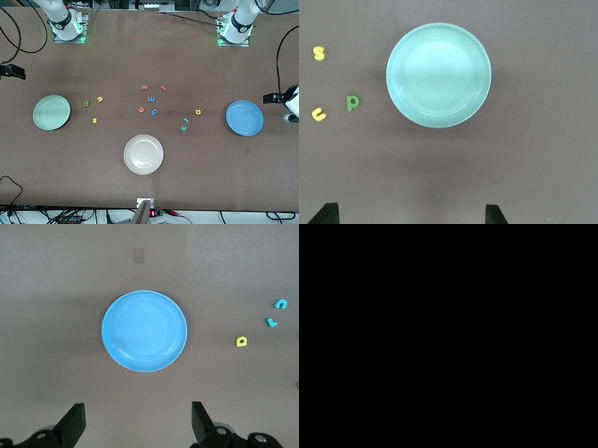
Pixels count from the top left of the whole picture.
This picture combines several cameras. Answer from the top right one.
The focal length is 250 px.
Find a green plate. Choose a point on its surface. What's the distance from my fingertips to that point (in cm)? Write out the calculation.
Where the fingertips would meet: at (415, 210), depth ~ 16.4 cm
Green plate: at (437, 75), depth ~ 49.2 cm
Ahead = object depth - fingertip depth = 49.2 - 16.4 = 32.8 cm
Right of the fingertips ~ 2.3 cm
Down from the fingertips ~ -14.7 cm
Distance = sqrt(ahead**2 + right**2 + down**2) = sqrt(32.8**2 + 2.3**2 + (-14.7)**2) = 36.0 cm
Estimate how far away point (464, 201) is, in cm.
59.5
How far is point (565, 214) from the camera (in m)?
0.609
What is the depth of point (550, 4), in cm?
45.1
